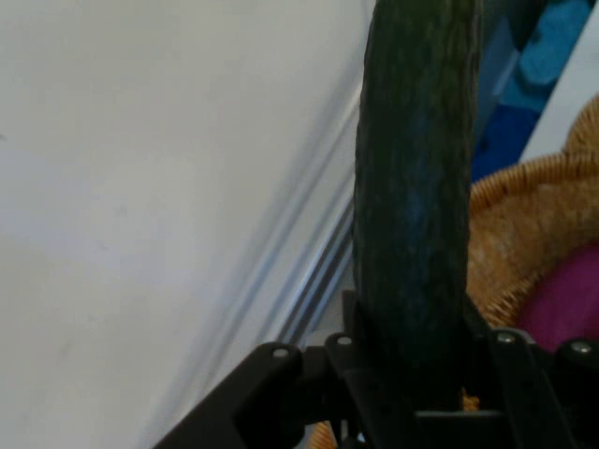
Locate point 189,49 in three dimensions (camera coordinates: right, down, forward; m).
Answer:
(-0.094, -0.150, 0.486)

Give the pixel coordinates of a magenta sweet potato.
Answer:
[567, 300]

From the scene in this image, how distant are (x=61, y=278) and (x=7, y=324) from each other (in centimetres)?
5.5

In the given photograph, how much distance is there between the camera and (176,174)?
0.52 m

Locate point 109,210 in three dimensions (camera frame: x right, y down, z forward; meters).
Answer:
(-0.164, -0.012, 0.487)

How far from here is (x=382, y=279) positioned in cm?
14.4

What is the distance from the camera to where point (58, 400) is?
1.693 ft

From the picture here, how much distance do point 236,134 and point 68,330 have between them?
0.756 feet

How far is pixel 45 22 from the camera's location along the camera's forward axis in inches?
16.57

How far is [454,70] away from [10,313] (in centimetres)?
44.4

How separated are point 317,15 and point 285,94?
0.256ft

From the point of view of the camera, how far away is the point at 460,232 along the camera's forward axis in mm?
142

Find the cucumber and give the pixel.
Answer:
(417, 206)

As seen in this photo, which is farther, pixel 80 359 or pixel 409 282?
pixel 80 359

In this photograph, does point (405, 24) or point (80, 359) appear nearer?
point (405, 24)

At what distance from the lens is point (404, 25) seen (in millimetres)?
131

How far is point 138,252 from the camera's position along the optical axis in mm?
517

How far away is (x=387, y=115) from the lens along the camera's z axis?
136mm

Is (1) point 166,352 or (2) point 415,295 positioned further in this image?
(1) point 166,352
